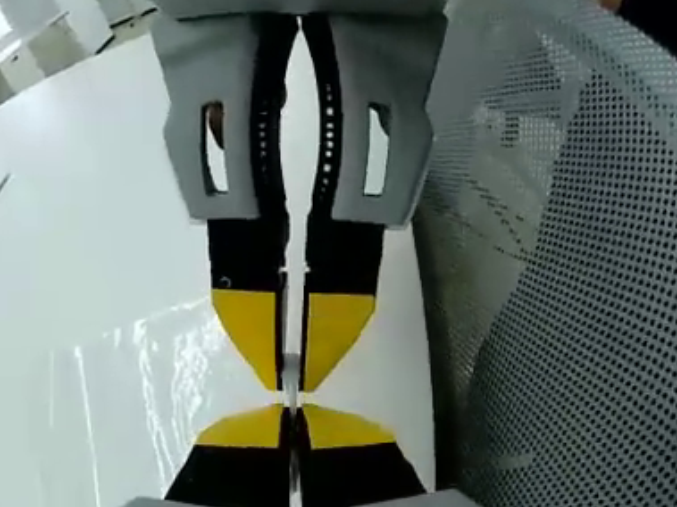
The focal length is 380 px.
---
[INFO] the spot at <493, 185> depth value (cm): 21
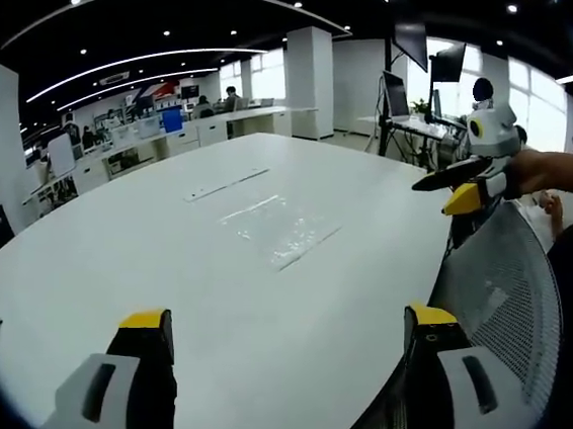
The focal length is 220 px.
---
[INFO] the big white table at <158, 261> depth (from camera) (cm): 35
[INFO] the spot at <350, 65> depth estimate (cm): 401
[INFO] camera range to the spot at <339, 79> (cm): 438
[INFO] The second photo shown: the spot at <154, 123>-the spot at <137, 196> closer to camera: spot at <137, 196>
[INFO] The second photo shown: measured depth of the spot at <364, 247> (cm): 37
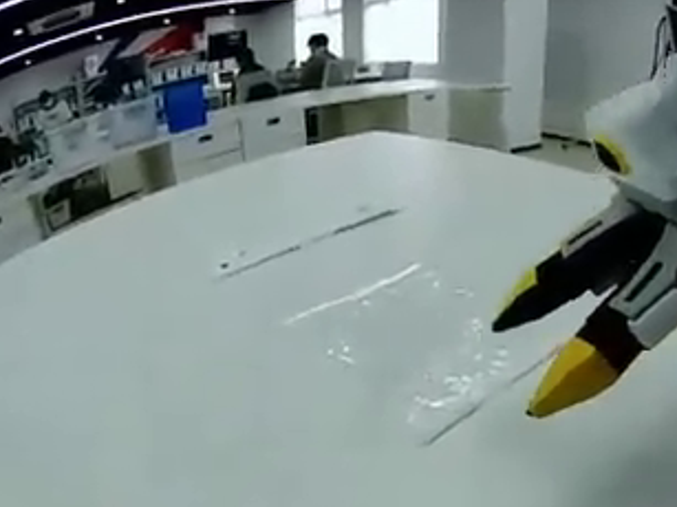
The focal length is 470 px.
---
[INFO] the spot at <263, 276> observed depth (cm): 54
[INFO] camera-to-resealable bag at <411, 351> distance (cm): 37
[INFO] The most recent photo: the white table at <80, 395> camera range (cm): 39
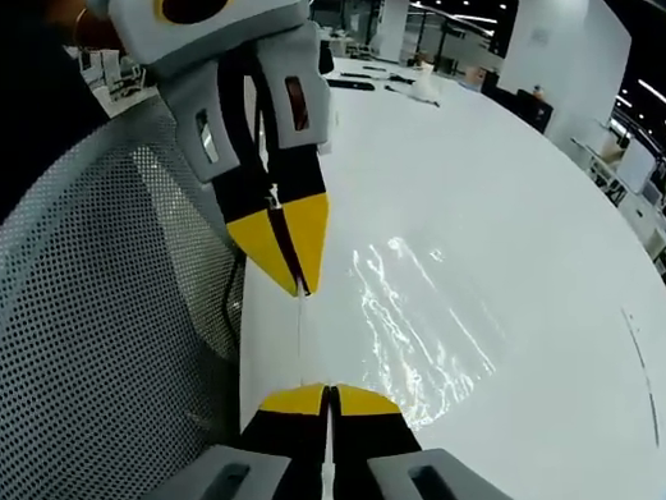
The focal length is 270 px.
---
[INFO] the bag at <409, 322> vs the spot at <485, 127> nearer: bag at <409, 322>
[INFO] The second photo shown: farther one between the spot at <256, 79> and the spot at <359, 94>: spot at <256, 79>
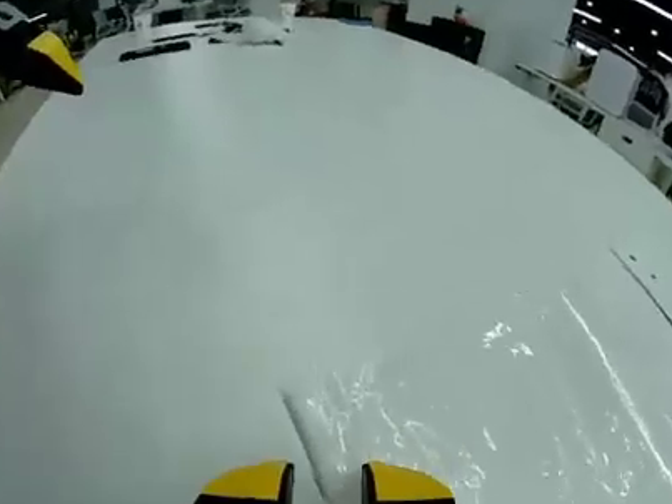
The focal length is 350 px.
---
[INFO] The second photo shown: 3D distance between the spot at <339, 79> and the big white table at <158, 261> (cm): 549
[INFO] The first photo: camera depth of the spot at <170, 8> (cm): 7
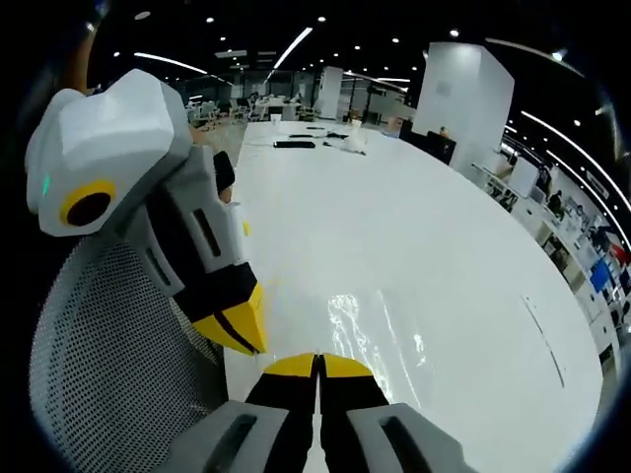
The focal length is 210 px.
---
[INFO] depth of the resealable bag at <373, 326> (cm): 24
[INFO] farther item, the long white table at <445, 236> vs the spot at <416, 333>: long white table at <445, 236>
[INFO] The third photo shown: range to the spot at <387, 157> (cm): 105
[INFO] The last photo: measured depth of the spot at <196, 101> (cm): 415
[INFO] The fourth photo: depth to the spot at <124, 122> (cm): 14
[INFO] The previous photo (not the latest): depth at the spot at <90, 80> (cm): 47
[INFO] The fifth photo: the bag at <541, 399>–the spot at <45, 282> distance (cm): 30
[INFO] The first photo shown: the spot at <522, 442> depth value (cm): 15
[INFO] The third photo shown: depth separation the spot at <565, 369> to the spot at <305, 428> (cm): 11
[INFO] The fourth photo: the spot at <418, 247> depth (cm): 28
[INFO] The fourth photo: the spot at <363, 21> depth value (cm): 417
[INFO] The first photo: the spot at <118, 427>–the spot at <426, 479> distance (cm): 19
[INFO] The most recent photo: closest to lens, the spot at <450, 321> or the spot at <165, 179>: spot at <165, 179>
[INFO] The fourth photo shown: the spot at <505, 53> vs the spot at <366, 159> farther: spot at <505, 53>
